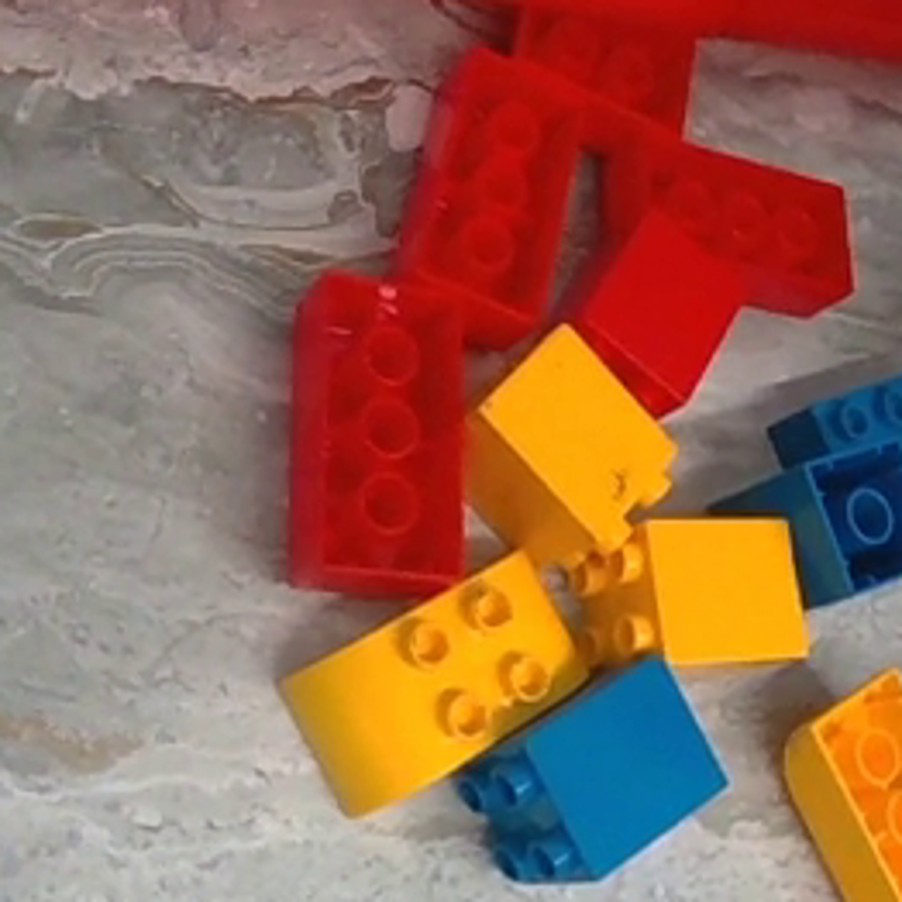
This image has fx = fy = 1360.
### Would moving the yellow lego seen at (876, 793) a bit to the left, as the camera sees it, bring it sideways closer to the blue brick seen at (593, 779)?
Yes.

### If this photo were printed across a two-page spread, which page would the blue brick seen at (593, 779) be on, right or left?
Right.

